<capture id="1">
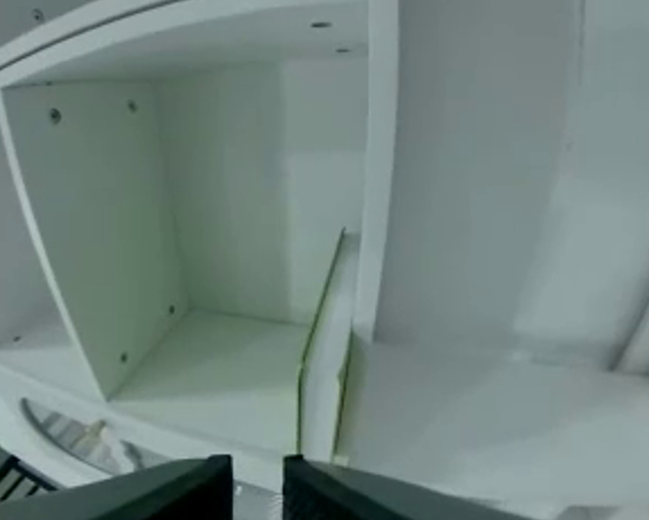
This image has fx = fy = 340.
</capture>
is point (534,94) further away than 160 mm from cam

yes

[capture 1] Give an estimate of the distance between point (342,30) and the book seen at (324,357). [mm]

233 mm

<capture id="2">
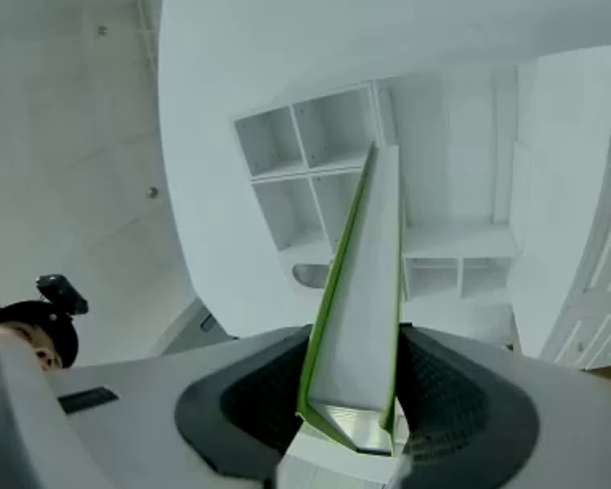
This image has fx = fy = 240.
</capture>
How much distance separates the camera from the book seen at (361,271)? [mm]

117 mm

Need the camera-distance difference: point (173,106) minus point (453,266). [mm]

253 mm

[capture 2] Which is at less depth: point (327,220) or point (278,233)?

point (327,220)

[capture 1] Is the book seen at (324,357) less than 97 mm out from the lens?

no

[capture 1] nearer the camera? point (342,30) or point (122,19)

point (122,19)

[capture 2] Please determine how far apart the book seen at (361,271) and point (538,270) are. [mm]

827 mm

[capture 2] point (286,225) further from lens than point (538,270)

yes

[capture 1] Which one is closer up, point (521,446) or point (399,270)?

point (521,446)

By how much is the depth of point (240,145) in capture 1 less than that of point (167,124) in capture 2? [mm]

1058 mm

